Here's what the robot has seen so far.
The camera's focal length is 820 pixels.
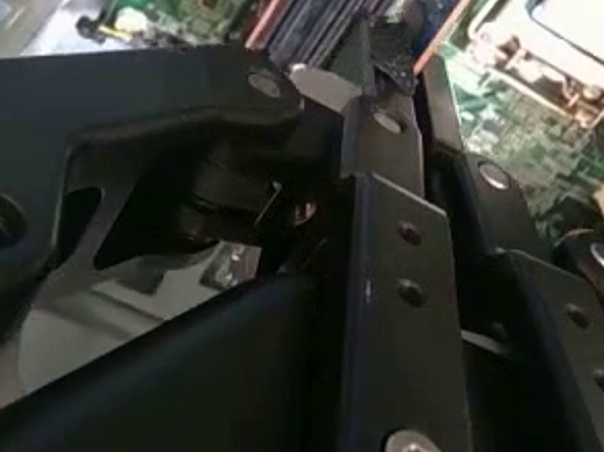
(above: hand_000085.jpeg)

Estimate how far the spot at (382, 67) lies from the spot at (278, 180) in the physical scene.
About 0.039 metres.
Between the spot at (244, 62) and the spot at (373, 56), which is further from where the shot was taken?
Farther: the spot at (373, 56)
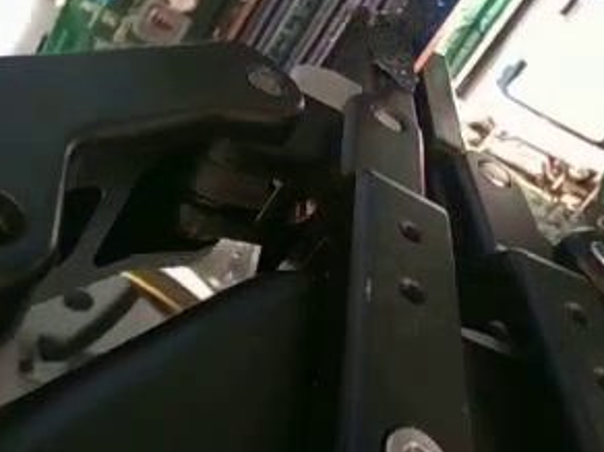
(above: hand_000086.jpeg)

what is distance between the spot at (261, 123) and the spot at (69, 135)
They're about 0.027 metres apart.
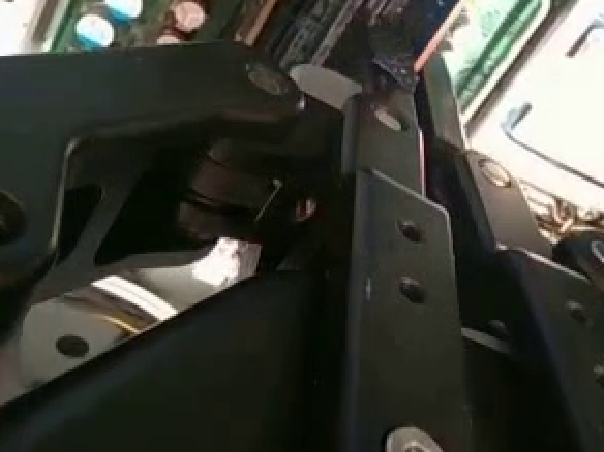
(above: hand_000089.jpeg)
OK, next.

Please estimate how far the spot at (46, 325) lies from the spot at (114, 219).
About 0.164 metres.
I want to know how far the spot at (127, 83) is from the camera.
About 0.096 metres.
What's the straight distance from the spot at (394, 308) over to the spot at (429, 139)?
Just about 0.060 metres.
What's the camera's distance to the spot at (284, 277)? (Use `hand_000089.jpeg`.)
Approximately 0.090 metres.
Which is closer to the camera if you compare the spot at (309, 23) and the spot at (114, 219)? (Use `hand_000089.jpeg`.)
I'd say the spot at (114, 219).
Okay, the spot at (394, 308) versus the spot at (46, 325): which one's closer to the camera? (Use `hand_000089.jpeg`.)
It's the spot at (394, 308).
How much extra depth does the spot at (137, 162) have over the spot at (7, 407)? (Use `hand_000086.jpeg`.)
by 0.029 metres
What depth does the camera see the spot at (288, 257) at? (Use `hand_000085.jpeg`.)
Estimated at 0.109 metres.
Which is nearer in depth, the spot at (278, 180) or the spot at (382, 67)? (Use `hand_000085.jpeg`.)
The spot at (278, 180) is in front.
